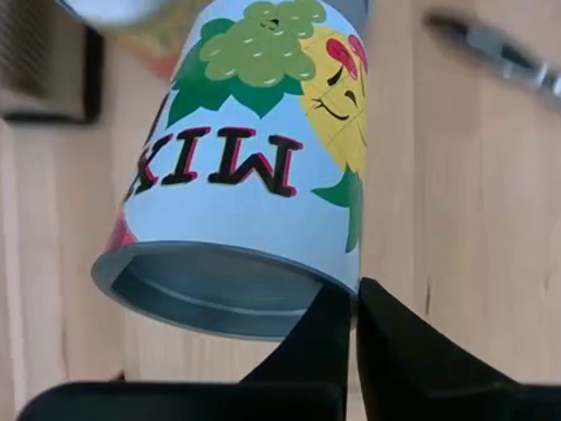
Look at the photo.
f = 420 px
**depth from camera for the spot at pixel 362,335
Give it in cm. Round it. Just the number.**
9

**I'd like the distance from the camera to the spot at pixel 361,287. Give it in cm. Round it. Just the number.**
10

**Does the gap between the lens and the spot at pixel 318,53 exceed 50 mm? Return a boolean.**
True

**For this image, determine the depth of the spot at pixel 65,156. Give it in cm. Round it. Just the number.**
34

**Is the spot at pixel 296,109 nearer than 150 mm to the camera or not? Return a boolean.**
True

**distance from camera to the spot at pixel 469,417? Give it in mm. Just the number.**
42

